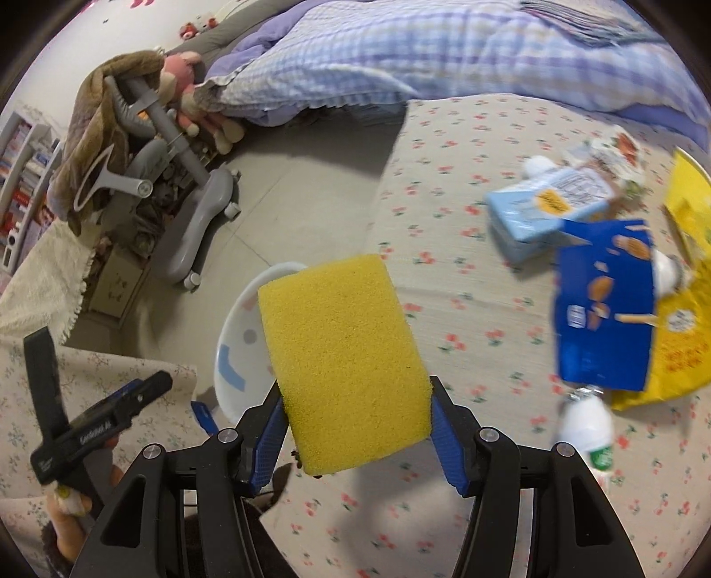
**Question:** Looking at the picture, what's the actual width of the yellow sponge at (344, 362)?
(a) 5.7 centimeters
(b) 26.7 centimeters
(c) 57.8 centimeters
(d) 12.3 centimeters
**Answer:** a

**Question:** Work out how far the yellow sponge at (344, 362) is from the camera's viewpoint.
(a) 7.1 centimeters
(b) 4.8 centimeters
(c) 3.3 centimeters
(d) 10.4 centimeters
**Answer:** d

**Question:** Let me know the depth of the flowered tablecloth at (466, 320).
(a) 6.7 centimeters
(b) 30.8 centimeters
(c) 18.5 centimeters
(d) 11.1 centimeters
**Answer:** c

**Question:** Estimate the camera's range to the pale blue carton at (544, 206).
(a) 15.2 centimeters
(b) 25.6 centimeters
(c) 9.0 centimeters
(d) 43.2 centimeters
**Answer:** a

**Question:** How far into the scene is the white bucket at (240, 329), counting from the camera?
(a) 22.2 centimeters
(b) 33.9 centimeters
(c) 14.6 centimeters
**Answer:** b

